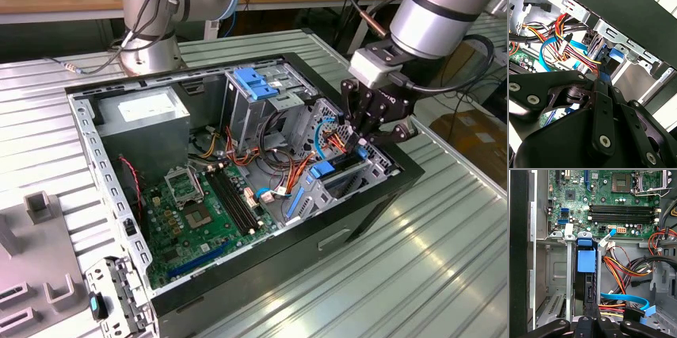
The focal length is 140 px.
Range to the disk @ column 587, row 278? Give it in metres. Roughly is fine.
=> ~0.17m
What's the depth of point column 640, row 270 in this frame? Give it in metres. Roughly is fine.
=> ~0.31m
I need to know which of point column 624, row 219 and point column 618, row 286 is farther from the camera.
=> Point column 624, row 219
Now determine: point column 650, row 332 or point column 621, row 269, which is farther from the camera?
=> Point column 621, row 269
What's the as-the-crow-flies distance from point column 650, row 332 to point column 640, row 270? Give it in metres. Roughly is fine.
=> ~0.23m
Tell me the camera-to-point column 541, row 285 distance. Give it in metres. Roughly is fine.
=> ~0.27m
